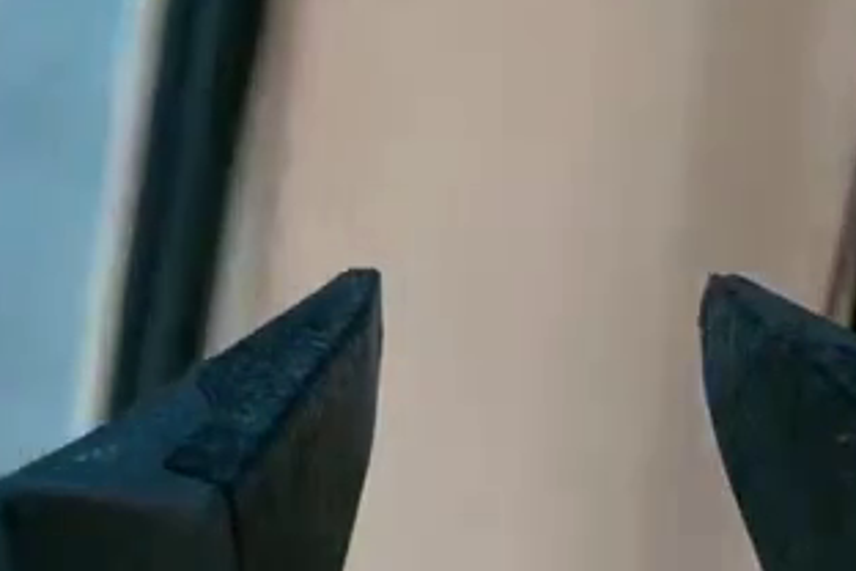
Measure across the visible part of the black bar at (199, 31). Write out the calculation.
True size ≈ 2.8 cm
Endpoints: (162, 24), (256, 42)
Apparent size = √((256 - 162)² + (42 - 24)²) = 96 px
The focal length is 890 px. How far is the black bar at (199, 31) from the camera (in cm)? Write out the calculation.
Depth = focal length · true size / apparent size = 890 · 2.8 / 96 = 26.0 cm
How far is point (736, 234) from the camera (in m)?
0.202
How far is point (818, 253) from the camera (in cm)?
19.4
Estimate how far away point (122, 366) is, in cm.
27.7
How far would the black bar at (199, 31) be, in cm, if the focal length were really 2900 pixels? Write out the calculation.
Depth = focal length · true size / apparent size = 2900 · 2.8 / 96 = 84.6 cm
